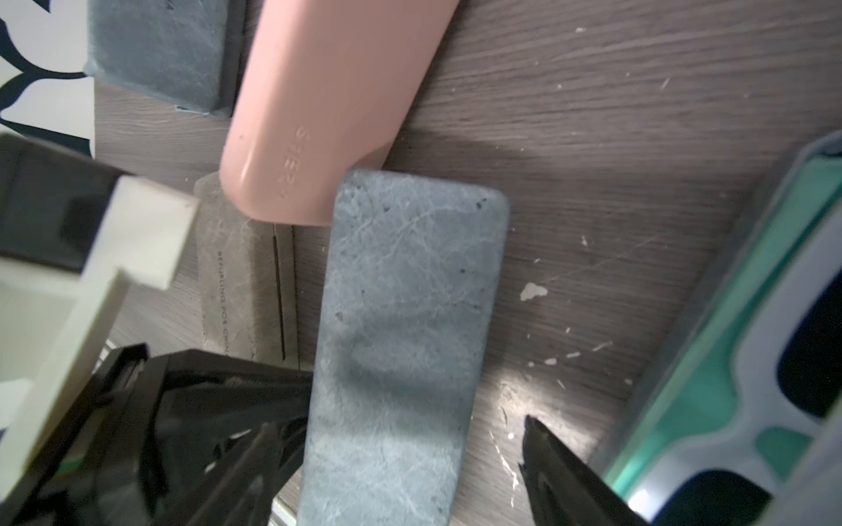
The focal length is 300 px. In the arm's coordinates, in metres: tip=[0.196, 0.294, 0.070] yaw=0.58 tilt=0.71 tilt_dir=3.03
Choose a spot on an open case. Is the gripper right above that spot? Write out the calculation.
Open case: pixel (729, 342)
Going straight down, the gripper lands at: (422, 420)
Gap right in the image ≈ 0.084 m
Gap up in the image ≈ 0.030 m
Image right, in the arm's axes = (cos(yaw), sin(yaw)) = (cos(0.58), sin(0.58)) = (0.836, 0.548)
Image up, in the arm's axes = (-sin(yaw), cos(yaw)) = (-0.548, 0.836)
Move = gap right × image right + gap up × image up = 0.084 × (0.836, 0.548) + 0.030 × (-0.548, 0.836) = (0.054, 0.071) m
Target = tip + move = (0.196, 0.294) + (0.054, 0.071) = (0.250, 0.365) m
Length of the move = √(0.054² + 0.071²) = 0.089 m
Lined up (within 0.02 m)? 0.089 ≥ 0.02, so no
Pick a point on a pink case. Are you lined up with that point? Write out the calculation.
Pink case: pixel (328, 104)
Going straight down, the gripper lands at: (422, 420)
Gap right in the image ≈ -0.039 m
Gap up in the image ≈ 0.108 m
Image right, in the arm's axes = (cos(yaw), sin(yaw)) = (cos(0.58), sin(0.58)) = (0.836, 0.548)
Image up, in the arm's axes = (-sin(yaw), cos(yaw)) = (-0.548, 0.836)
Move = gap right × image right + gap up × image up = -0.039 × (0.836, 0.548) + 0.108 × (-0.548, 0.836) = (-0.092, 0.069) m
Target = tip + move = (0.196, 0.294) + (-0.092, 0.069) = (0.104, 0.363) m
Length of the move = √((-0.092)² + 0.069²) = 0.115 m
Lined up (within 0.02 m)? 0.115 ≥ 0.02, so no
